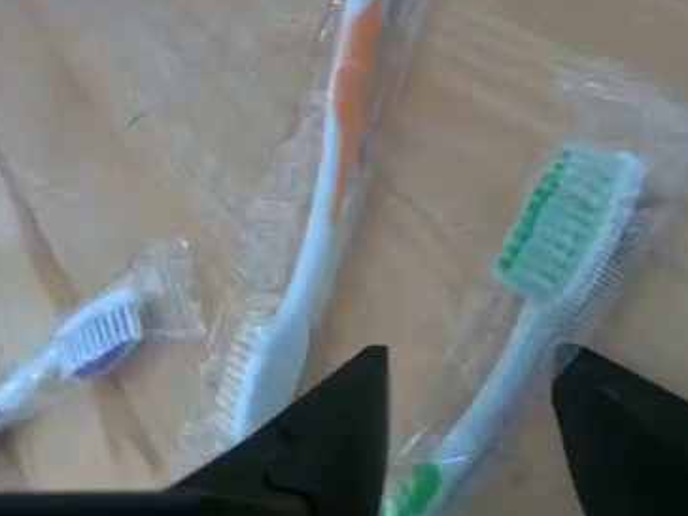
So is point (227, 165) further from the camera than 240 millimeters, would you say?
no
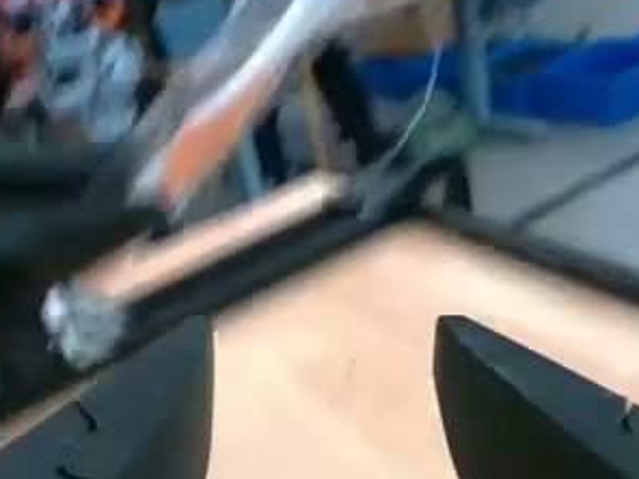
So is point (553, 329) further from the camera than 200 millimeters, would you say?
yes
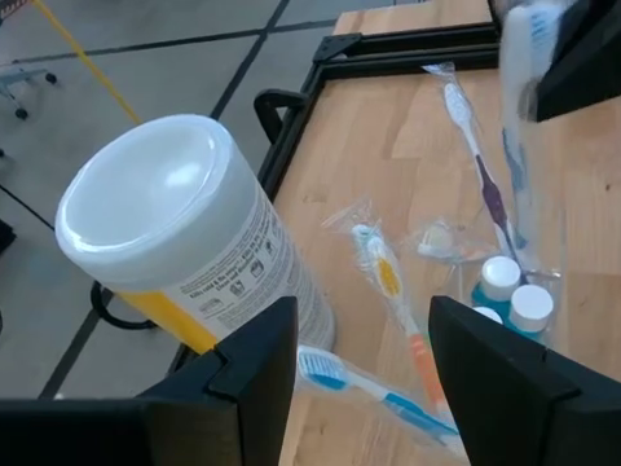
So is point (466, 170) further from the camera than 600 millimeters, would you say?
no
